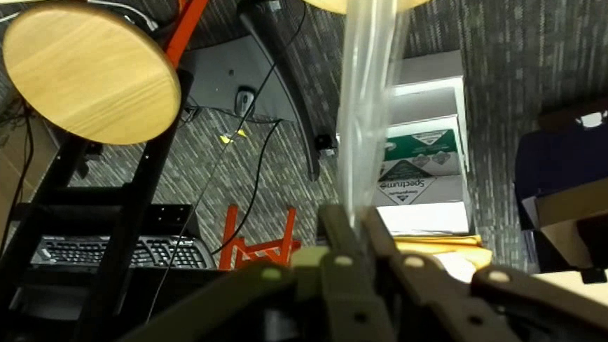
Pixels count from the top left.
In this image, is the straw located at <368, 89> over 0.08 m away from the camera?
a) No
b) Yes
b
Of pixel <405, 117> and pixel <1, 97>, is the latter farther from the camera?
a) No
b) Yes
b
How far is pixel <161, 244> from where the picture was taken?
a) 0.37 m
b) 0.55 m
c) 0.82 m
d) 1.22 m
d
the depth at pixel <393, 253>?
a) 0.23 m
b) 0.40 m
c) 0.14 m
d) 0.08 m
c
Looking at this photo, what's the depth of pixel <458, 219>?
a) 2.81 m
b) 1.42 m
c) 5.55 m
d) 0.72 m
b
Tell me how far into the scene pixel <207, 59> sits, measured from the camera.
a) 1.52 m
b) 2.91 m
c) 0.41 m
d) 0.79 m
a
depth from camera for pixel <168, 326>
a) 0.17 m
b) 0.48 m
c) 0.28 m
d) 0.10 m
d
